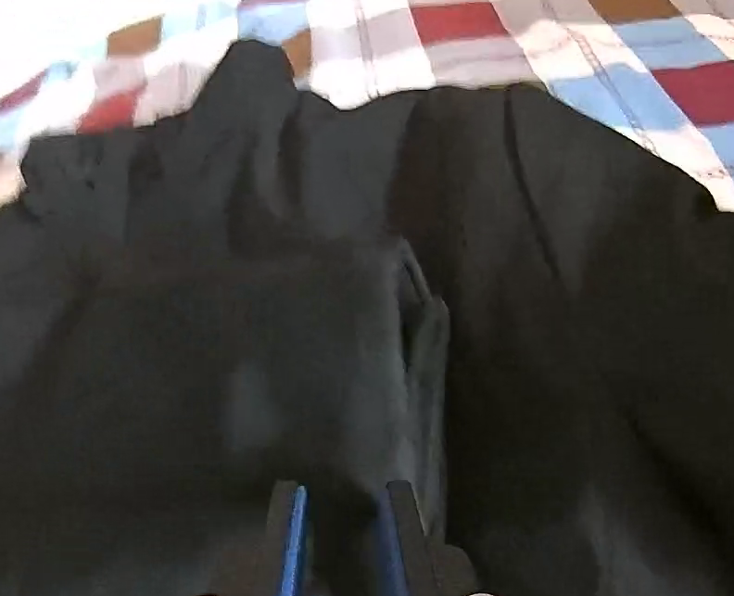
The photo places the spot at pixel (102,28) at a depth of 56.1 centimeters.
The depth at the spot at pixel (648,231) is 19.4 centimeters.
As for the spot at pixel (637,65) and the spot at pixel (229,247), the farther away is the spot at pixel (637,65).
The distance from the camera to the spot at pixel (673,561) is 12.7 centimeters.
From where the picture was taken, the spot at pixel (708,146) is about 28.3 centimeters away.
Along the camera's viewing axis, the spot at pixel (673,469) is 13.8 centimeters out.
